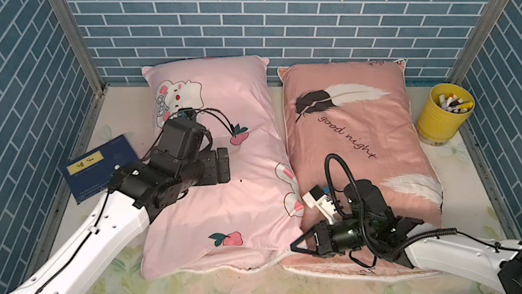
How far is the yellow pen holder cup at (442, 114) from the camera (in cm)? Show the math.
Physical size ≈ 12.3 cm
Opposite edges: (424, 103), (461, 126)
Size in pixels = √((461 - 424)² + (126 - 103)²) = 44 px
Focal length ≈ 370 px
Depth = focal length × physical size / size in pixels = 370 × 12.3 / 44 = 103.4 cm
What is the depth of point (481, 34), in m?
1.086
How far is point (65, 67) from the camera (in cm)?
108.4
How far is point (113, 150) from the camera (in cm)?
105.8
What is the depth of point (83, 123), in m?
1.188
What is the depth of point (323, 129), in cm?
101.6
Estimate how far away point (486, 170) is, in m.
1.090
